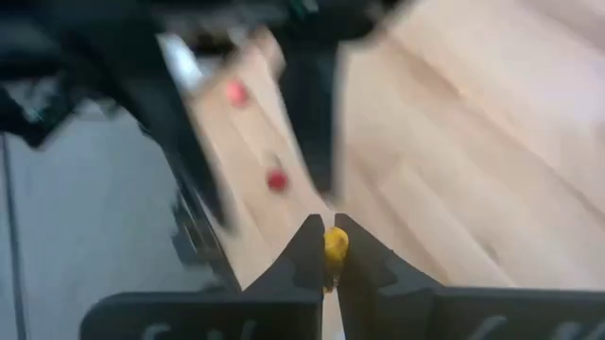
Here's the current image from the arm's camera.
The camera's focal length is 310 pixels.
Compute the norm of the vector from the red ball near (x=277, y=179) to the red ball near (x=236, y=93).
approximately 16.3 cm
